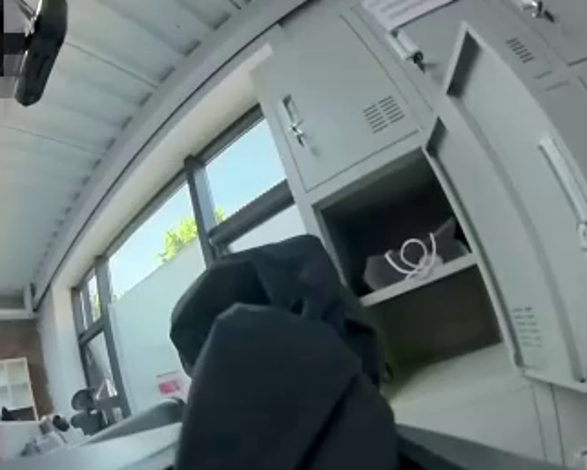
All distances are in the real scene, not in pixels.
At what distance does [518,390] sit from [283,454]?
46.3cm

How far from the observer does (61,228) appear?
7.822ft

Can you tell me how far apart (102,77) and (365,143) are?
1.824 metres

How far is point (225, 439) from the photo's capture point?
2.28 inches

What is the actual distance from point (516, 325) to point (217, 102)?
5.826 ft

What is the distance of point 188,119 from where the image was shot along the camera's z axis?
5.377ft

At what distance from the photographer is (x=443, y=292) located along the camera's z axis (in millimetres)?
738

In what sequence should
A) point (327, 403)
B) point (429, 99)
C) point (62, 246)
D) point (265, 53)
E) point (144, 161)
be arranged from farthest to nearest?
point (62, 246)
point (144, 161)
point (265, 53)
point (429, 99)
point (327, 403)

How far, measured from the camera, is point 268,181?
1605 mm

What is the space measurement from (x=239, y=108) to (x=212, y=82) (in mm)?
243

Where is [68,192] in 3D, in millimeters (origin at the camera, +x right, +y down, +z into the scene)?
(-1980, -446, 2083)

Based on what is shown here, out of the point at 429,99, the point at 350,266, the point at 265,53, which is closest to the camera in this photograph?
the point at 429,99

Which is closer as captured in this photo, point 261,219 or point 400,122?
point 400,122

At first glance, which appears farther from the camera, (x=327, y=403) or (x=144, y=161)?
(x=144, y=161)

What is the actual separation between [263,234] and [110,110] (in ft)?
4.601

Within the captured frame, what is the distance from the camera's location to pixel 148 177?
194.5 centimetres

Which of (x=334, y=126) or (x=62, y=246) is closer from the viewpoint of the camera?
(x=334, y=126)

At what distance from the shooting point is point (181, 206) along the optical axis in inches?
79.54

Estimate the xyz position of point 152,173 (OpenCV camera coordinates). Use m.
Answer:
(-1.037, -0.473, 1.933)

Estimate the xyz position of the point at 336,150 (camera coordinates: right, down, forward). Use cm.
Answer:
(8.4, -16.9, 54.3)

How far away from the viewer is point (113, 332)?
7.550 feet

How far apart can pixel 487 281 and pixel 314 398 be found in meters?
0.420

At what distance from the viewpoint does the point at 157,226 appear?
7.078 ft
